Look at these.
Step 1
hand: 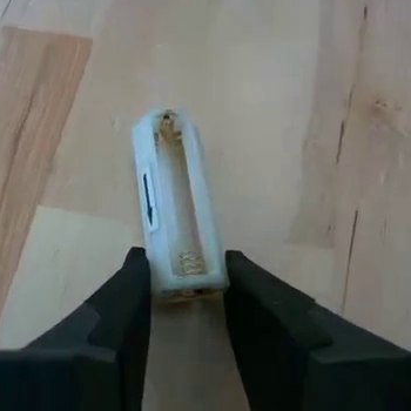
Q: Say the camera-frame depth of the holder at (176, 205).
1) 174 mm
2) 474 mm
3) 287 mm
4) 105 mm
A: 4
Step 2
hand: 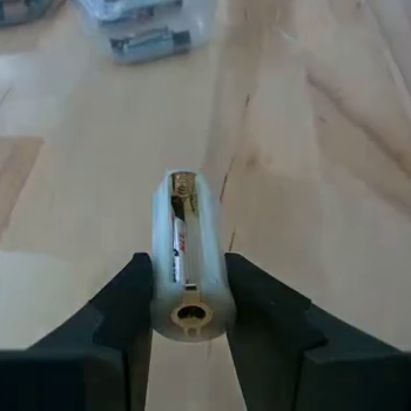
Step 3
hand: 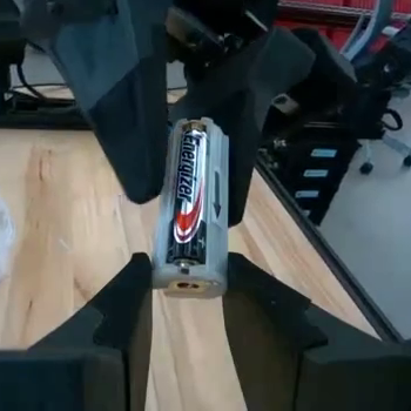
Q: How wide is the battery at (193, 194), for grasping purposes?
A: 20 mm.
